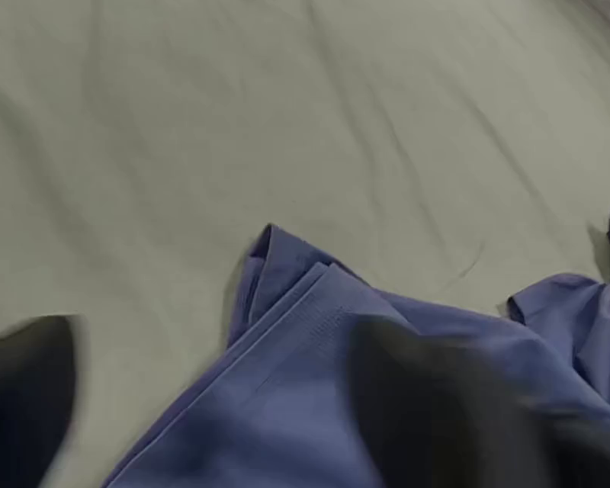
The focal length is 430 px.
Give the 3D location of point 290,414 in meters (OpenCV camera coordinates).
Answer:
(-0.004, 0.077, 0.188)

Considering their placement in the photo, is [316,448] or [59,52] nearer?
[316,448]

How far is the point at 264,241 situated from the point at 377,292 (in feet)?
0.22

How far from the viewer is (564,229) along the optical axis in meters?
0.31

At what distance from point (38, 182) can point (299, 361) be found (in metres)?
0.16

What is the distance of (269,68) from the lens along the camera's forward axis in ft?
0.98

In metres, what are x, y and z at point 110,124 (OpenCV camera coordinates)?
(-0.115, -0.068, 0.231)

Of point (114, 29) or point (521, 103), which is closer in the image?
point (114, 29)

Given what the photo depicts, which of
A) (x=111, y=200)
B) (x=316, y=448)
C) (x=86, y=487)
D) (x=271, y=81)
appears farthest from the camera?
(x=271, y=81)

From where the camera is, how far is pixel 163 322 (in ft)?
0.63

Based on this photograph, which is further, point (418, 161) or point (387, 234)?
point (418, 161)

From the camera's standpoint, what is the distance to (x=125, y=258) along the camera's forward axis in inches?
7.83

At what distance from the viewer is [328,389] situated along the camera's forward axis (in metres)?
0.20

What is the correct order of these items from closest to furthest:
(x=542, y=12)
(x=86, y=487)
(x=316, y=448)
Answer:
(x=86, y=487) → (x=316, y=448) → (x=542, y=12)

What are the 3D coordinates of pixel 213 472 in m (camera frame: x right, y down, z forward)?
(-0.033, 0.098, 0.167)

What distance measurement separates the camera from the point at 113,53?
259 mm

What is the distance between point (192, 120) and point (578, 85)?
1.540 feet

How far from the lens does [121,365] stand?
0.18m

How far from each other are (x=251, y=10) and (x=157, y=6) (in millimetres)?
82

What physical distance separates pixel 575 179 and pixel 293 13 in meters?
0.30

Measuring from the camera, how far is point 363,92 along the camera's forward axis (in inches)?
12.40

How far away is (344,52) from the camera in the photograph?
33.6cm

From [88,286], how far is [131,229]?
0.124 feet
